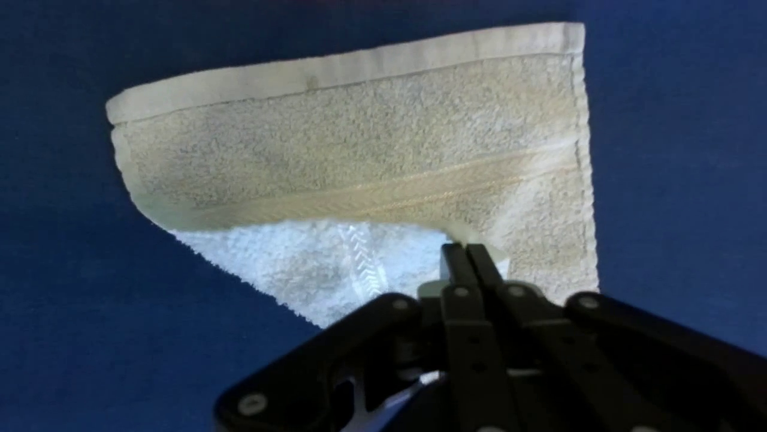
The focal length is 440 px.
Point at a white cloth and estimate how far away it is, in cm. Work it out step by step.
Location: (313, 165)
Edge pixels: (136, 205), (589, 158)
Span in the image = √((589 − 136)² + (205 − 158)²) = 455 px
True span ≈ 23.4 cm
Distance from the camera = focal length × true span / span in the image = 440 × 23.4 / 455 = 22.6 cm
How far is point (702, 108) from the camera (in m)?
0.247
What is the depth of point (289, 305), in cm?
23.1
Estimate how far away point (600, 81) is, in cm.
23.5
